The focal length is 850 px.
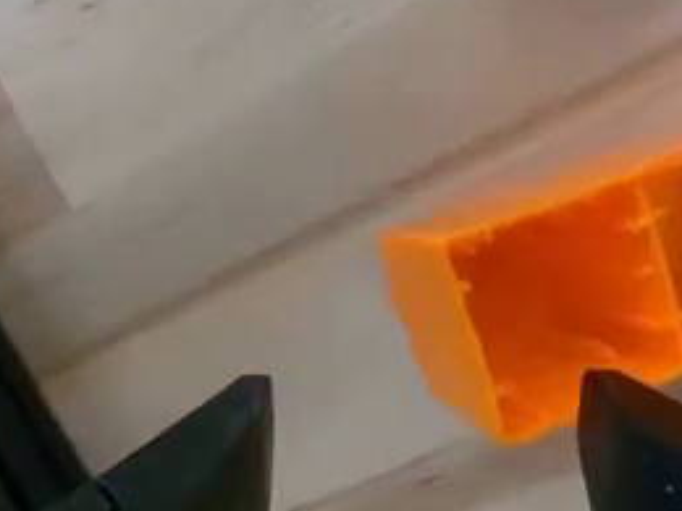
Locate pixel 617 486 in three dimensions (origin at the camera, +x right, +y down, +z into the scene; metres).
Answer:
(0.031, 0.026, 0.093)

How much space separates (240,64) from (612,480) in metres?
0.122

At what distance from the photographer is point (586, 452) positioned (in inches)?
4.08

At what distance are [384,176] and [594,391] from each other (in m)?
0.088

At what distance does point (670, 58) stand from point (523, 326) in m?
0.058

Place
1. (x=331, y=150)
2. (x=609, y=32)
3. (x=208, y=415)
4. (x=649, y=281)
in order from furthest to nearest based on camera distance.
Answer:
(x=331, y=150) > (x=609, y=32) > (x=649, y=281) > (x=208, y=415)

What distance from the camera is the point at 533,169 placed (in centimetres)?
17.2

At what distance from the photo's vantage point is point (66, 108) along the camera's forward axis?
0.196 meters

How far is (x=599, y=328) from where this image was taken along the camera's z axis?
0.142 meters

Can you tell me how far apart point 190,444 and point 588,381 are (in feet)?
0.164

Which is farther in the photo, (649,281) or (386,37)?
(386,37)

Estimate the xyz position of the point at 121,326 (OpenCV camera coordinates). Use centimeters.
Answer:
(-5.3, 1.7, 20.6)

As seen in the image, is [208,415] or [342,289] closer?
[208,415]

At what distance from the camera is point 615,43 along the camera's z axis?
16.2 centimetres

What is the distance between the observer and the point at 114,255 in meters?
0.202

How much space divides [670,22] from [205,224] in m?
0.106

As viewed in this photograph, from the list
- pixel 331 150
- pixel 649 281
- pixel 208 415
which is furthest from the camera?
pixel 331 150

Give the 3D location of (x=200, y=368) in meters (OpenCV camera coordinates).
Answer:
(-0.033, 0.027, 0.203)

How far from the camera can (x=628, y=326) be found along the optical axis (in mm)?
132

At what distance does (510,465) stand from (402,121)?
7.9 cm

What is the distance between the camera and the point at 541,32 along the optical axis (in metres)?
0.165

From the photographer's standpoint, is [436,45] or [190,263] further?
[190,263]

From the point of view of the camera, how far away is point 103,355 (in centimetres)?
20.9
